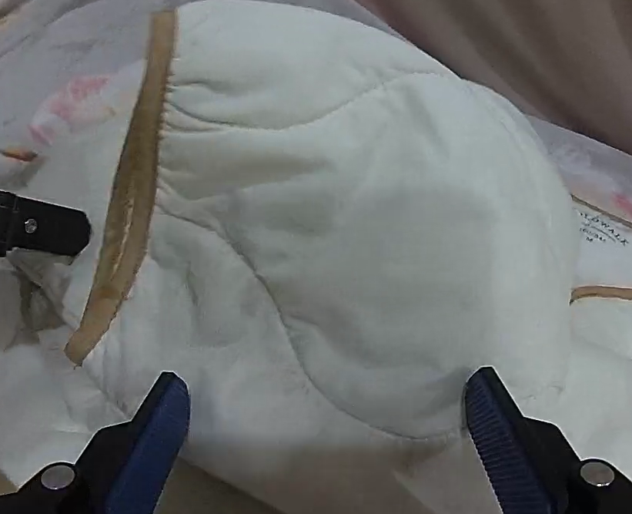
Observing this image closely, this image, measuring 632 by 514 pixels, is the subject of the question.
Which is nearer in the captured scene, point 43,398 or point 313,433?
point 313,433

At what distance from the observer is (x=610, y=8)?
28.2cm

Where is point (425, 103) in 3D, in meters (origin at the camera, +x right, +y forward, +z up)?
(0.030, 0.123, 0.042)

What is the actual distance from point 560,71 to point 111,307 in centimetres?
38.8

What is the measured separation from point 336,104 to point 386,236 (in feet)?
0.125

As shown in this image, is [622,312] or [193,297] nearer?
[193,297]

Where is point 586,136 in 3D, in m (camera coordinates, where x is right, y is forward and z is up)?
(0.244, 0.372, 0.109)

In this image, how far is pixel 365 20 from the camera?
42.1cm

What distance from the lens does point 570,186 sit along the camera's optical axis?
303 millimetres

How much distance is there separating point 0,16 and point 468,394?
63.0cm

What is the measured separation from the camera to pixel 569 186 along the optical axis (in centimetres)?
30.0

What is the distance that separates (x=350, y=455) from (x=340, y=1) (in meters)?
0.430

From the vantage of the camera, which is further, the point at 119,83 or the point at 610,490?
the point at 119,83

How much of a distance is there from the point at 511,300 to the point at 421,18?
379mm

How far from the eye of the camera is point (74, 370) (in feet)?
0.521

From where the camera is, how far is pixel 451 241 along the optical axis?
0.395ft

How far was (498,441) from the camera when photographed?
0.092 m

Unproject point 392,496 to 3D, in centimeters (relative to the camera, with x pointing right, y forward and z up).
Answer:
(2.1, 11.8, -6.6)

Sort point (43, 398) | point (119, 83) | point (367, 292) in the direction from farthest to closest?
point (119, 83)
point (43, 398)
point (367, 292)

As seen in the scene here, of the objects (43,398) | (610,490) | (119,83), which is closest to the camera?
(610,490)

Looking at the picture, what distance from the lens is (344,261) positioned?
0.126 metres

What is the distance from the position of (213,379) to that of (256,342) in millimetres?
16

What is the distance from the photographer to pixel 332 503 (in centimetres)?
12.1
